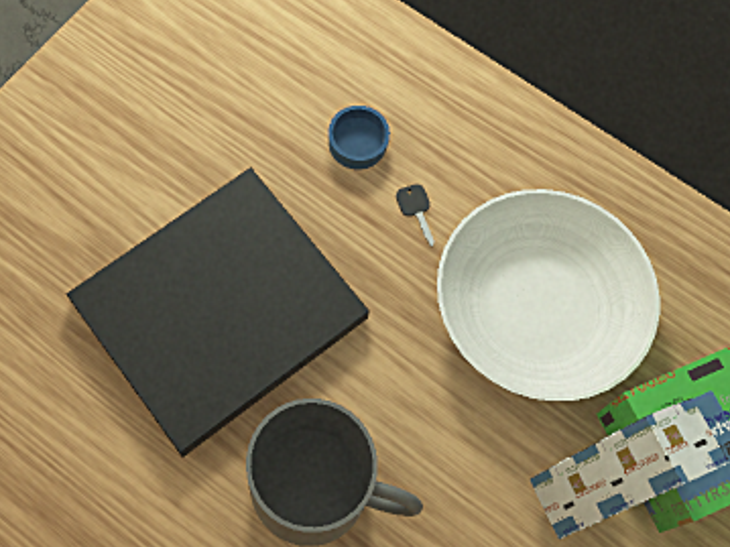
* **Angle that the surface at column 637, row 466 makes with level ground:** 65 deg
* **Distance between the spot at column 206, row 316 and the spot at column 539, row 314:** 25.9 centimeters
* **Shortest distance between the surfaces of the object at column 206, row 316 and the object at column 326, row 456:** 2.9 centimeters
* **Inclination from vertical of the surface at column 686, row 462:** 66 deg
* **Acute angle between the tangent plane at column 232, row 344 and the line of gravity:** 90 deg
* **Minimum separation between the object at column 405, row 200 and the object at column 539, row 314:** 2.8 centimeters
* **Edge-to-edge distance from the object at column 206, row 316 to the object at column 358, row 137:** 6.4 centimeters
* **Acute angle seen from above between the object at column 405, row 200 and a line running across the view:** 70 deg
